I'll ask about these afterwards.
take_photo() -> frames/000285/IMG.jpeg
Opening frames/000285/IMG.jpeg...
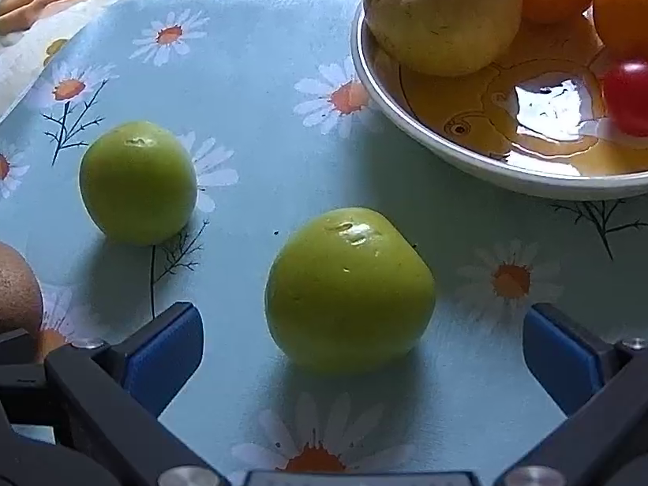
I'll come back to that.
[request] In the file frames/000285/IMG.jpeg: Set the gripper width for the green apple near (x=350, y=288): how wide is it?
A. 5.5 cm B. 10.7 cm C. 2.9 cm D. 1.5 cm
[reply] A
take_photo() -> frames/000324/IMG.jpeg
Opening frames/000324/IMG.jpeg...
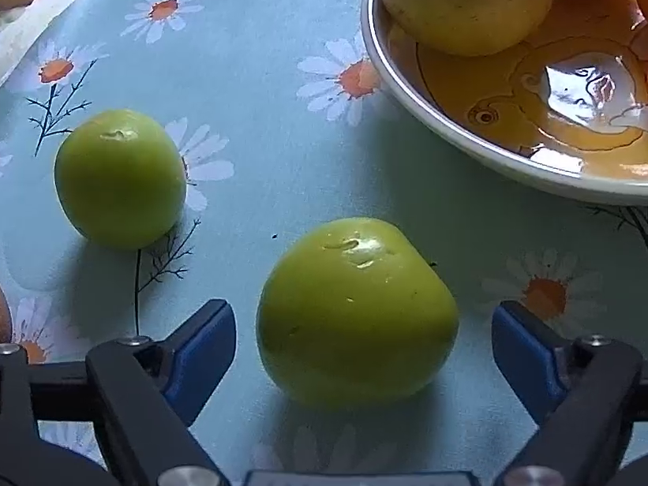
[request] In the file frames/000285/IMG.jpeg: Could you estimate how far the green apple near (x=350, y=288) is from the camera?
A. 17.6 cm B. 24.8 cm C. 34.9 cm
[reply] A
